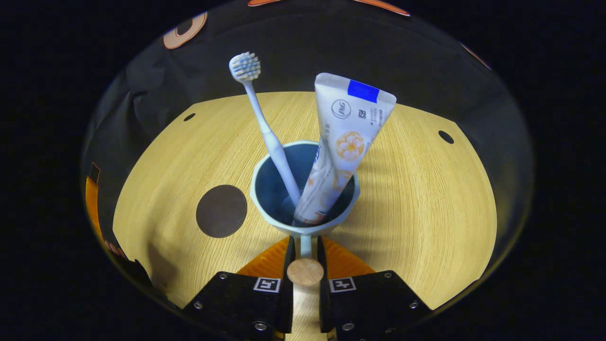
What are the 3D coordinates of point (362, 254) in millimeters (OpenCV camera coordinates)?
(69, 108, 149)

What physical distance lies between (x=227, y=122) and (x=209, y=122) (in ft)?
0.26

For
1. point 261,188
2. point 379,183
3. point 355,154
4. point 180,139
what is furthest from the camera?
point 180,139

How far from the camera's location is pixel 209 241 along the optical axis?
163mm

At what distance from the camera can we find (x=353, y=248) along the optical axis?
155mm

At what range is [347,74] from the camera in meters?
0.32

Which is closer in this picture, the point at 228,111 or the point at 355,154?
the point at 355,154

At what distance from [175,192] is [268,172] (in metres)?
0.24

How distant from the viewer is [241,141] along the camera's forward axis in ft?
0.92

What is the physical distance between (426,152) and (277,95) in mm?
445

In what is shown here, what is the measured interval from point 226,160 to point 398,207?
0.30 metres

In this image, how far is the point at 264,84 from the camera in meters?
0.41

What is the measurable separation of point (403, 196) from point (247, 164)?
10.10 inches

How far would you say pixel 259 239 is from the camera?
16.7 cm

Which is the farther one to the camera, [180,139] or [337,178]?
[180,139]

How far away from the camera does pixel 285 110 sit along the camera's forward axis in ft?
1.16

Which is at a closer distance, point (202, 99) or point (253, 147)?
point (253, 147)

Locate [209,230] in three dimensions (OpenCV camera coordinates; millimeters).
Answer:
(-138, 91, 174)

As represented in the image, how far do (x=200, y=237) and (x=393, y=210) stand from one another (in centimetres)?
28.1

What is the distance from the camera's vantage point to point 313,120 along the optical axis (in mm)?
316

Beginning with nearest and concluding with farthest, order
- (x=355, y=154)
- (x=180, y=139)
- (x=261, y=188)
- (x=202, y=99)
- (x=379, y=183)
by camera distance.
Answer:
(x=355, y=154) → (x=261, y=188) → (x=379, y=183) → (x=180, y=139) → (x=202, y=99)

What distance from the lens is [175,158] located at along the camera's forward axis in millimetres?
280

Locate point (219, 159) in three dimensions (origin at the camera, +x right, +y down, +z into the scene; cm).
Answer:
(-16.2, -3.3, 25.6)
